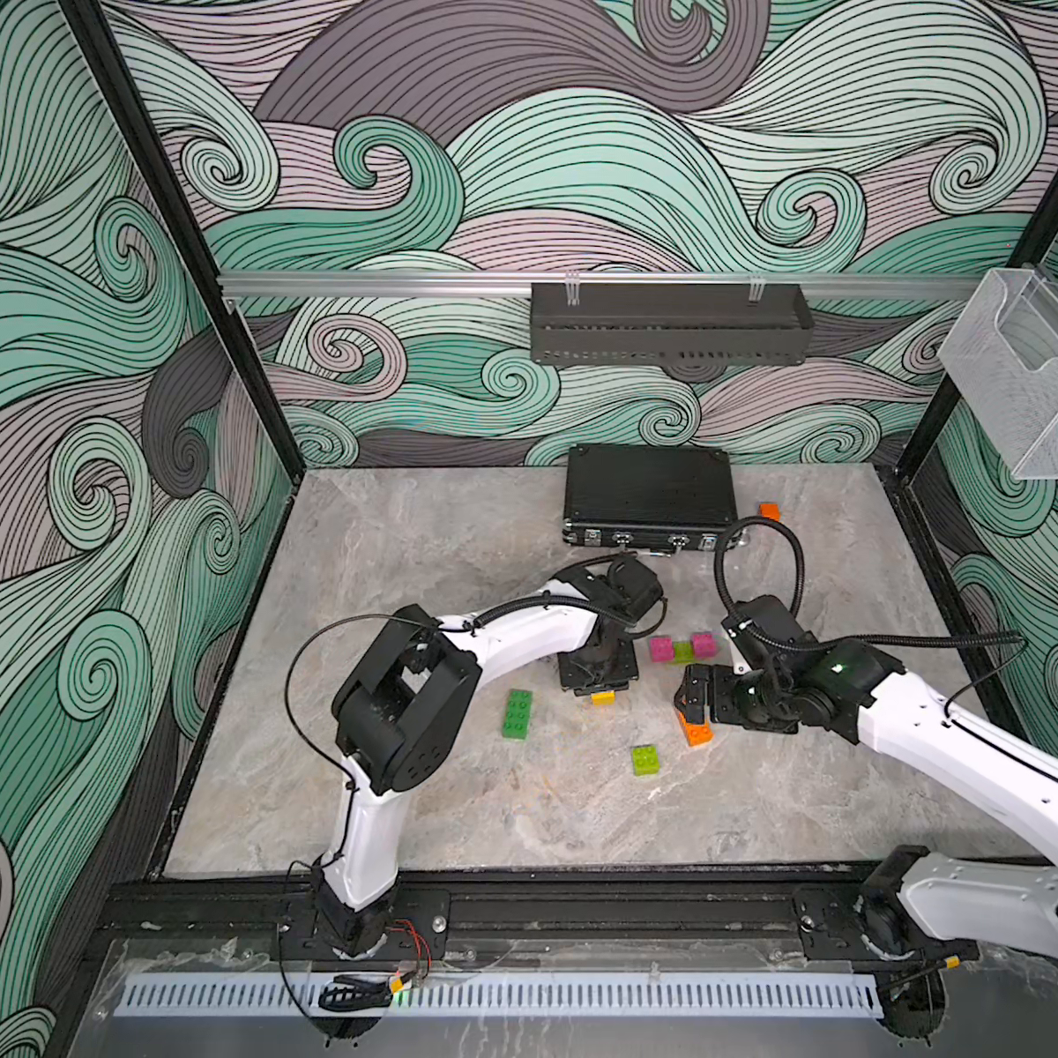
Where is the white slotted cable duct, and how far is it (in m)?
(665, 994), 0.711 m
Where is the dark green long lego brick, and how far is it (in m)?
(519, 709), 0.910 m
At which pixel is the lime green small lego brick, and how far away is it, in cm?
(644, 759), 86.3 cm
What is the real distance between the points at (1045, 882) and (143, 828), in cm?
99.8
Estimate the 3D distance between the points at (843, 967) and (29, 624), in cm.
95.7
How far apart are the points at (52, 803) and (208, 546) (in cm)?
39.7
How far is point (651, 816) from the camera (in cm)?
83.3
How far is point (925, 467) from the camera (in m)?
1.23
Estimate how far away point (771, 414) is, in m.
1.20
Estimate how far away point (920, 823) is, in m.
0.83
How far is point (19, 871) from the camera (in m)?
0.65
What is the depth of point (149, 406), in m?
0.85
